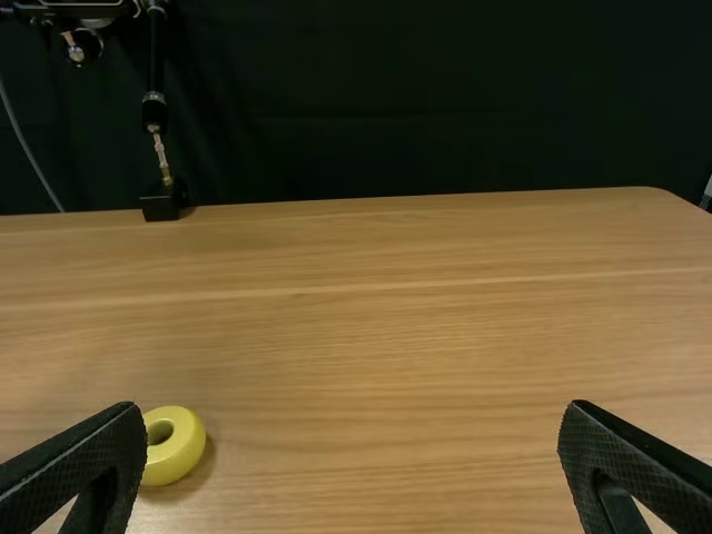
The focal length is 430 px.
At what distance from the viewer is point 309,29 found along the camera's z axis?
0.607m

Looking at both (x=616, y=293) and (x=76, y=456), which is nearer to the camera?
(x=76, y=456)

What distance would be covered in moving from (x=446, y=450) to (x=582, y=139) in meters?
0.625

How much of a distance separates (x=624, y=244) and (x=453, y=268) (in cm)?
20.4

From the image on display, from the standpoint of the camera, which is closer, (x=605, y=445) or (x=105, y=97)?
(x=605, y=445)

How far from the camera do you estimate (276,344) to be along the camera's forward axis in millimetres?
354

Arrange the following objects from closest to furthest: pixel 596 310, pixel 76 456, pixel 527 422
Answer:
pixel 76 456, pixel 527 422, pixel 596 310

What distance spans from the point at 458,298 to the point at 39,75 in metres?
0.666

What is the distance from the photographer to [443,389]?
30.6 cm

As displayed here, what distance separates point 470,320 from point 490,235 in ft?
0.557

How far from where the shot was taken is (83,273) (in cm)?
46.5

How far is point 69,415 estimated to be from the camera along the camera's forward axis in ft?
0.975

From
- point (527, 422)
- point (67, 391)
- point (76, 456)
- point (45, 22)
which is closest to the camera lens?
point (76, 456)

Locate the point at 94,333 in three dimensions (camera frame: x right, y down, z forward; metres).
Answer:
(-0.224, 0.056, 0.376)

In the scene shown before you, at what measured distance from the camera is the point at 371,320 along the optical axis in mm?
377

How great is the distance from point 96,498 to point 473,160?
0.713 meters

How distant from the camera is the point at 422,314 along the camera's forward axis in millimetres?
382

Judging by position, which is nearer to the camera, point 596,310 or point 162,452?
point 162,452

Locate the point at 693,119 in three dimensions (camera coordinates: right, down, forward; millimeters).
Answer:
(550, -239, 681)

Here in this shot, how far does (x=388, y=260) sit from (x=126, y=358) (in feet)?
0.868

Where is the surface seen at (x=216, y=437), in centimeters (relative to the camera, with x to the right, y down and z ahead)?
(-8.6, 10.9, 27.8)

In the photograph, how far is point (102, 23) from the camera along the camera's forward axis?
0.447 m

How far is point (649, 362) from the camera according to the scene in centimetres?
32.0
